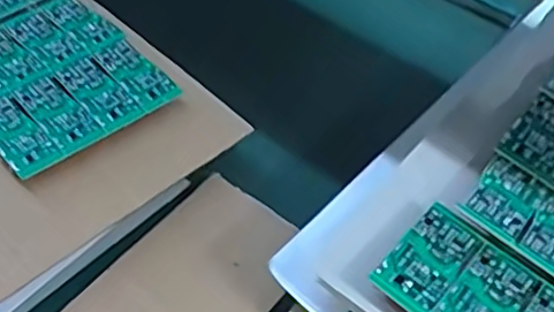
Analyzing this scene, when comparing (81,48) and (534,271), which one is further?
(81,48)

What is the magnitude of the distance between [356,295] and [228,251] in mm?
138

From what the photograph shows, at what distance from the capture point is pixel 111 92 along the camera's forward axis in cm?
49.3

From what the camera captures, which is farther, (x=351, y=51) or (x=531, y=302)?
(x=351, y=51)

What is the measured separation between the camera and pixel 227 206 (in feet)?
1.663

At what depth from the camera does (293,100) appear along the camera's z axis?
86.1 centimetres

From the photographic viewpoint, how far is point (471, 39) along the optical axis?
754 mm

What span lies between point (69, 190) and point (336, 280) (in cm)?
20.8

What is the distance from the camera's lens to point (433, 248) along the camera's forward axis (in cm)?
37.7

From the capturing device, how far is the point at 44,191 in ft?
1.526

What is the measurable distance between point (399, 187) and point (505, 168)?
0.061m

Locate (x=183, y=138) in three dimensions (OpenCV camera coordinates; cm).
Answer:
(-6.8, -1.2, 49.6)

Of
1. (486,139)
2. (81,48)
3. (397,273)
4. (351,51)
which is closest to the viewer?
(397,273)

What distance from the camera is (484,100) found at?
0.494 m

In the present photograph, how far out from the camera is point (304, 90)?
85.2 cm

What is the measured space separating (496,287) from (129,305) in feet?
0.723

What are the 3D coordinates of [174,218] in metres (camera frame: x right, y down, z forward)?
(-0.075, 0.045, 0.496)

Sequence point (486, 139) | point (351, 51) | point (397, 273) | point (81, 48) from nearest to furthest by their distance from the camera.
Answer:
point (397, 273) < point (486, 139) < point (81, 48) < point (351, 51)

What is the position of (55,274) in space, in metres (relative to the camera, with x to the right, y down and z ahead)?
(-0.143, 0.077, 0.428)

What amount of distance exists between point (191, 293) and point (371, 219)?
13.4 cm

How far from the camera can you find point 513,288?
37.2 cm
